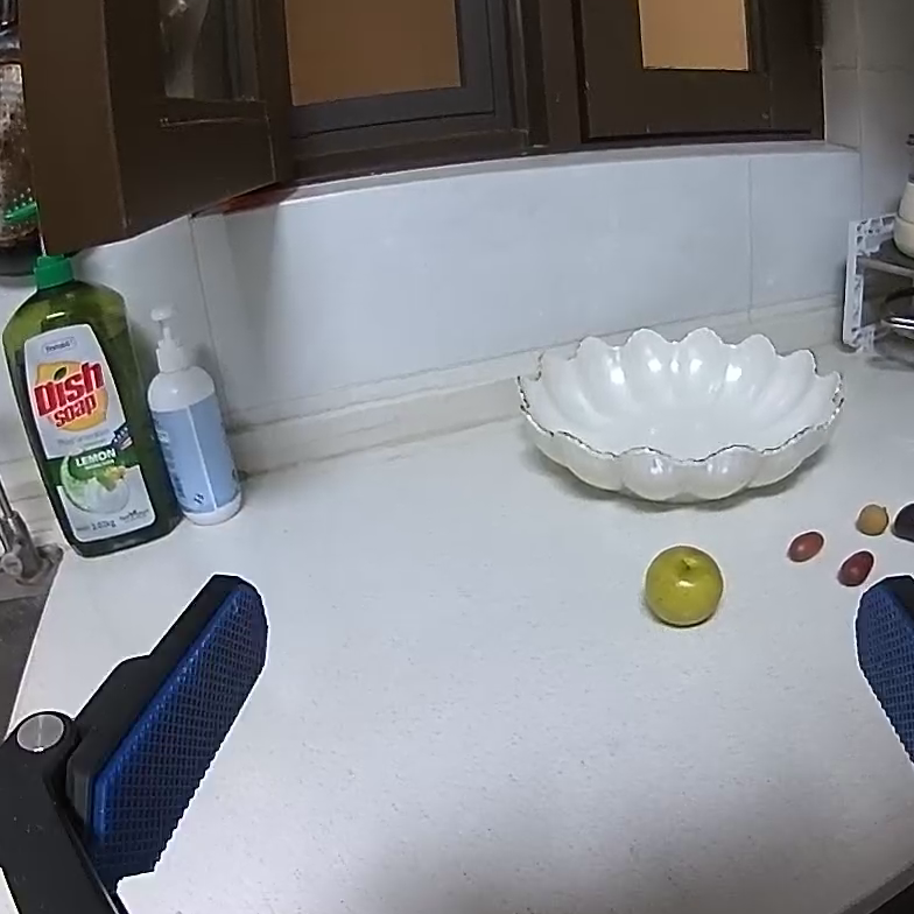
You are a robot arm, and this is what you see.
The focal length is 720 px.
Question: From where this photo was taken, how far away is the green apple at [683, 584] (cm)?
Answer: 40.6cm

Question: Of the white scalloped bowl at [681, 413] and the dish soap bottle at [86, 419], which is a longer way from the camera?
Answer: the white scalloped bowl

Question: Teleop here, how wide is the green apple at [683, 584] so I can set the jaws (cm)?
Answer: 4.9cm

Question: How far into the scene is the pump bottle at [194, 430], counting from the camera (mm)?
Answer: 529mm

